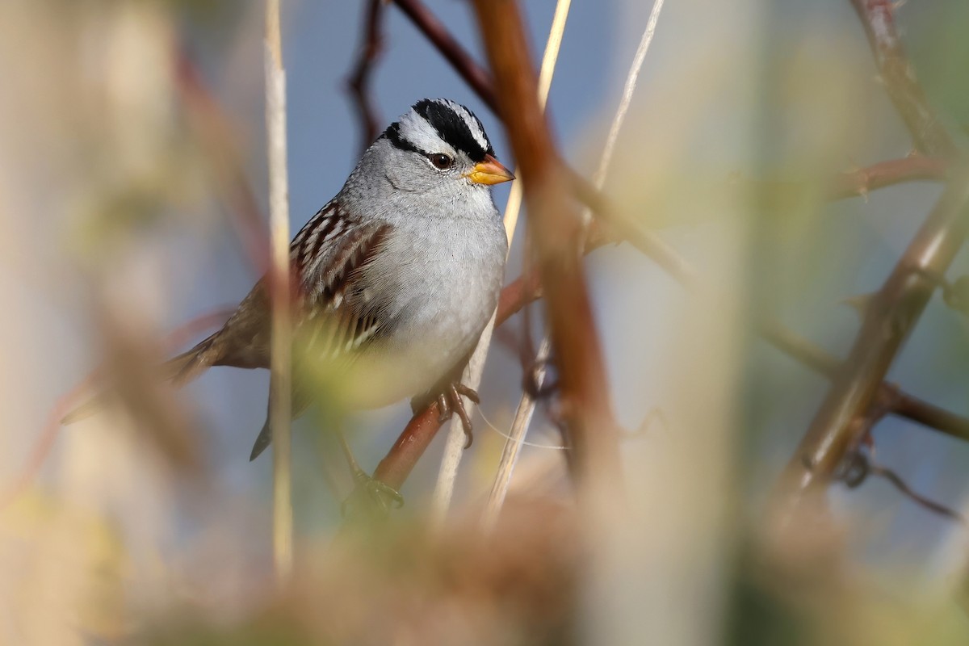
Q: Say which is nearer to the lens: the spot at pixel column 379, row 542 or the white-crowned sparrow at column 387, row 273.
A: spot at pixel column 379, row 542
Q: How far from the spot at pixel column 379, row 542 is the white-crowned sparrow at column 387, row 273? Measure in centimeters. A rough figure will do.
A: 25
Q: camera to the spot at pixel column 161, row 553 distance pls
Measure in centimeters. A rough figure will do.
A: 17
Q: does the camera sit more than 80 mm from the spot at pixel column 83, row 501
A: Yes.
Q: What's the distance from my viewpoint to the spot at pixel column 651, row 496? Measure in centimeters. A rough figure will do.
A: 16
